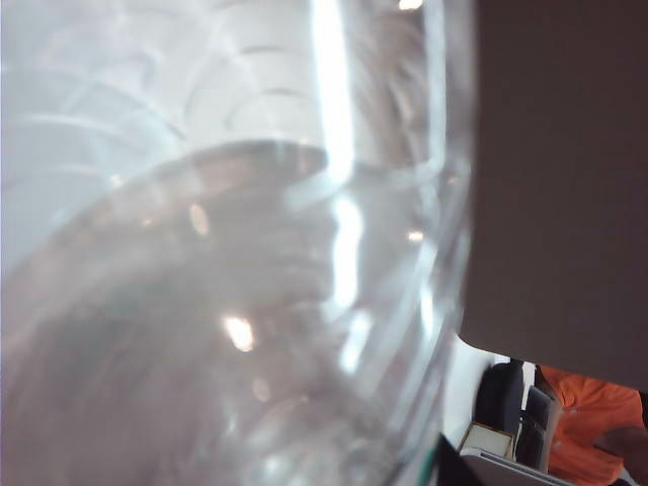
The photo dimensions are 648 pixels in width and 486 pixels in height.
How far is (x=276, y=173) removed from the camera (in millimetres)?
321

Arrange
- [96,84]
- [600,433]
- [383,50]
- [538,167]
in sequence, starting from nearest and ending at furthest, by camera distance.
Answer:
[96,84]
[383,50]
[538,167]
[600,433]

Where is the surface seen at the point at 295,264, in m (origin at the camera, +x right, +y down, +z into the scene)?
(-0.027, 0.018, 0.356)

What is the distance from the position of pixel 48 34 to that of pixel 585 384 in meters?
1.66

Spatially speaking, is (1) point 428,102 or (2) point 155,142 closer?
(2) point 155,142

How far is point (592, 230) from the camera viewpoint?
453 millimetres

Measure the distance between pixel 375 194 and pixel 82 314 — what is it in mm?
278

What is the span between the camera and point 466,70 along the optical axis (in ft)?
1.52

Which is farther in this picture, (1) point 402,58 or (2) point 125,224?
(1) point 402,58

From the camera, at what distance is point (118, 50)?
0.22 m

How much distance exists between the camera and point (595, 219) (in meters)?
0.45

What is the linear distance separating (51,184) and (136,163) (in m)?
0.04

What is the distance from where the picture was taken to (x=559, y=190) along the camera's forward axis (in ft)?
1.49

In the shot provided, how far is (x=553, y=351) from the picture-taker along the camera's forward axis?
53.3cm

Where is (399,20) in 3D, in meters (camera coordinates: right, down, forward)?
(0.064, -0.203, 0.425)

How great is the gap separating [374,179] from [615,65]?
0.22 metres

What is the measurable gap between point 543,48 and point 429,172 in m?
0.17

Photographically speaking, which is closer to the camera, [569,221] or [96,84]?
[96,84]

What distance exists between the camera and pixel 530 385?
122.7 centimetres

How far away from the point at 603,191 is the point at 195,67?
378 mm

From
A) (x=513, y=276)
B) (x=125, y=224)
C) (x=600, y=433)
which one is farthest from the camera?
(x=600, y=433)

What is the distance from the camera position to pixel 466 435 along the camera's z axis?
31.75 inches

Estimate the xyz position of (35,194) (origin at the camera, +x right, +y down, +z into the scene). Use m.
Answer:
(-0.135, -0.021, 0.213)
